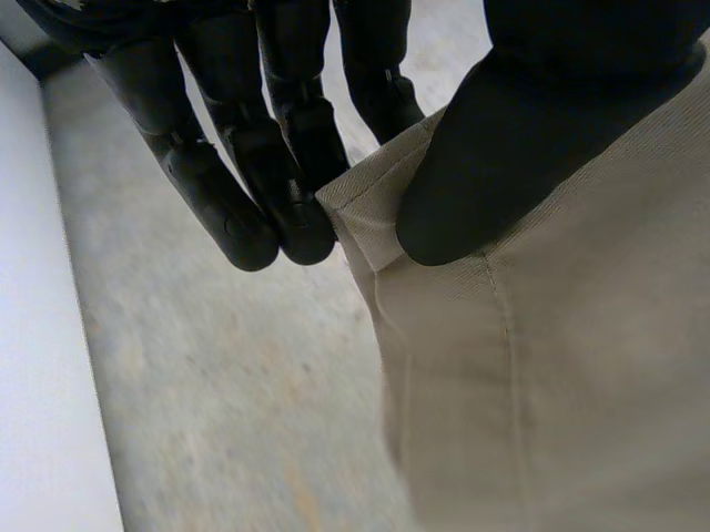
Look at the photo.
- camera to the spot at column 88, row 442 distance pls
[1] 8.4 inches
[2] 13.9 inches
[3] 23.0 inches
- 3
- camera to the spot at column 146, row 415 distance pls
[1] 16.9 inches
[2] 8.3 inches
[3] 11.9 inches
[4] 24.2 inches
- 4
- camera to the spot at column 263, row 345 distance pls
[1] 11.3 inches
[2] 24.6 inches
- 2
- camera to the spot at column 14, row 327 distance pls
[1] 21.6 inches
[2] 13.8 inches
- 1
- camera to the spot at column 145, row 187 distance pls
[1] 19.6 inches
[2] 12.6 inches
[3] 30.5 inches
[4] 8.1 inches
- 3
